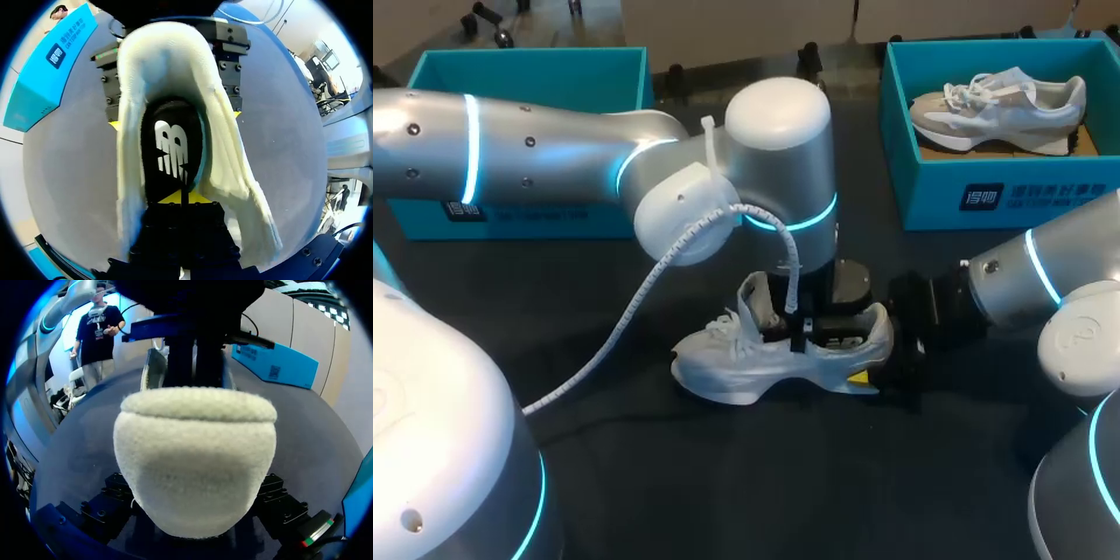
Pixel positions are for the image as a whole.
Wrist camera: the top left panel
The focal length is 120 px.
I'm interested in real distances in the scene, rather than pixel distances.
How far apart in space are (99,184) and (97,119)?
95 millimetres

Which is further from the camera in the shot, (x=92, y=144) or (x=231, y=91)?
(x=92, y=144)

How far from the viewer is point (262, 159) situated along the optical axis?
5.98 inches

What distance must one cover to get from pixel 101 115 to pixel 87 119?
31 millimetres

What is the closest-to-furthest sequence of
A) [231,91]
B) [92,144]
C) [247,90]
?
1. [231,91]
2. [92,144]
3. [247,90]

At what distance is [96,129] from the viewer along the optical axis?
146 mm

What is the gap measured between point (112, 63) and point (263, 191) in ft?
0.77

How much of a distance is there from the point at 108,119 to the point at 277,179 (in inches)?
9.19

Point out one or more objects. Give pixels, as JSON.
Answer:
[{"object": "black insole", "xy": [172, 146]}]

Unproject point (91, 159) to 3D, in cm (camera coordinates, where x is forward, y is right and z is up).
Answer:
(14.0, -13.7, -2.4)

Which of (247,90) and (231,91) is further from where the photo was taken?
(247,90)

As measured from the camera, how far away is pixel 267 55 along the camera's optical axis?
0.19 meters

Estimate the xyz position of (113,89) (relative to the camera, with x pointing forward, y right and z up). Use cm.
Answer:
(8.4, -6.0, 4.5)

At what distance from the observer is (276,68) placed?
0.18 m

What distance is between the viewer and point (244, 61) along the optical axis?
177 mm

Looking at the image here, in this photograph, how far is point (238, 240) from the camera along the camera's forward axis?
0.13 meters

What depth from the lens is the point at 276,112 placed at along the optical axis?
0.540ft

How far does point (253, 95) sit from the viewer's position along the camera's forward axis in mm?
166
